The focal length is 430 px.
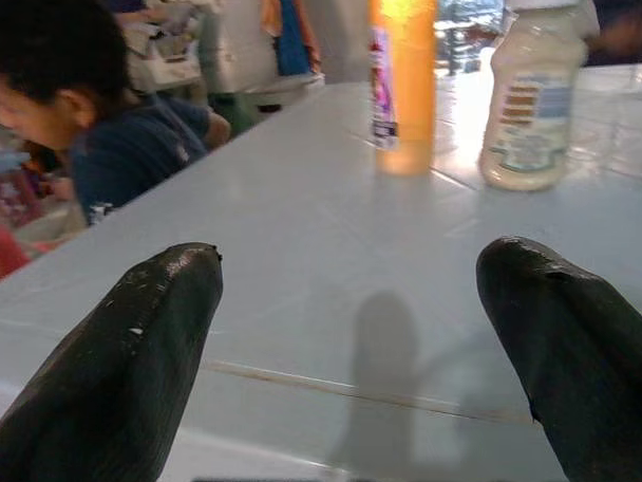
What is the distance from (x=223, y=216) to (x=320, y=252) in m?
0.107

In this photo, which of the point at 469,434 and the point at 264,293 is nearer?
the point at 469,434

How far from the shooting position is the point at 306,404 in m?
0.162

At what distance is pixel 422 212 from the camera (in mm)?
305

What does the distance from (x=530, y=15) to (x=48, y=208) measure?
1185 mm

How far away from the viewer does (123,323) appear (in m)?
0.065

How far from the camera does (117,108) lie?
57.9cm

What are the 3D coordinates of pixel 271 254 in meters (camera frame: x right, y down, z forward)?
(-0.031, 0.009, 0.275)

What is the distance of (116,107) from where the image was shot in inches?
22.77

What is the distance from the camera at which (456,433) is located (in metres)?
0.147

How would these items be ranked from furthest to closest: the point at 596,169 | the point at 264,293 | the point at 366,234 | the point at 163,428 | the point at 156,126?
the point at 156,126 > the point at 596,169 > the point at 366,234 > the point at 264,293 > the point at 163,428

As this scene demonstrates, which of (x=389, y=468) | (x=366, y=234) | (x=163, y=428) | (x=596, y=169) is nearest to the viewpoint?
(x=163, y=428)

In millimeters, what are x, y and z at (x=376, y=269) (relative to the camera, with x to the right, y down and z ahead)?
(32, 16, 247)

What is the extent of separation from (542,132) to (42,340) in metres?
0.325

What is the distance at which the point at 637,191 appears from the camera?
0.952 feet

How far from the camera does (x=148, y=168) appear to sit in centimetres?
57.9

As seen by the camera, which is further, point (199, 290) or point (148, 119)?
point (148, 119)

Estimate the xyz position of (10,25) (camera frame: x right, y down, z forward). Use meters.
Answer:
(-0.349, -0.241, 0.486)

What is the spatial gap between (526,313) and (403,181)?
290 millimetres

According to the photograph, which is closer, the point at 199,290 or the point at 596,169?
the point at 199,290

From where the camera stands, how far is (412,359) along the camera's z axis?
0.179 m

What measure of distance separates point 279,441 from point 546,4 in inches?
11.29

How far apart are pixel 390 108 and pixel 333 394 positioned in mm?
249
